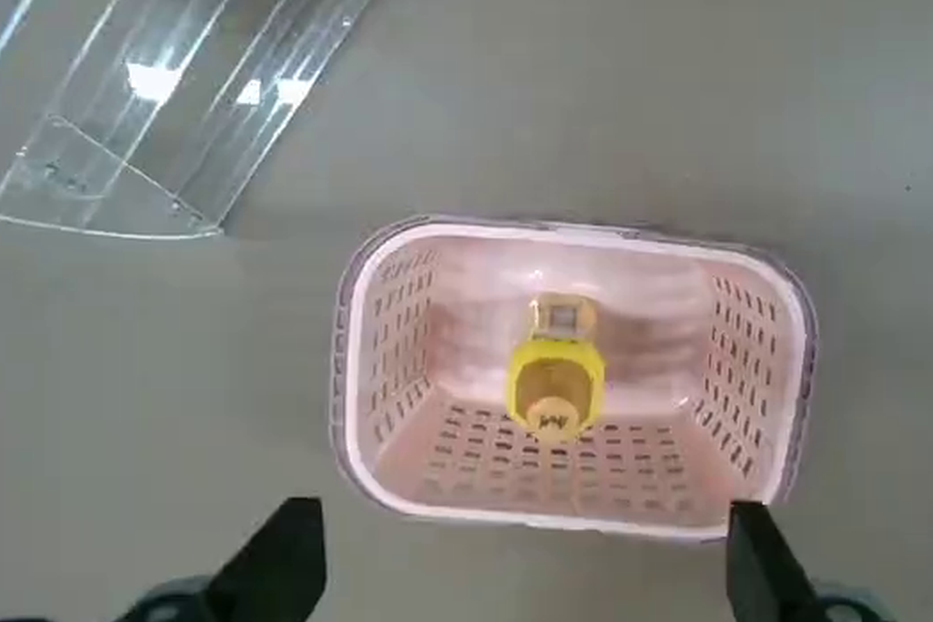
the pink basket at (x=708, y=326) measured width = 19.9 centimetres
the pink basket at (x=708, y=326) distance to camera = 58.5 centimetres
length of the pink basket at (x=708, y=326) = 29.9 centimetres
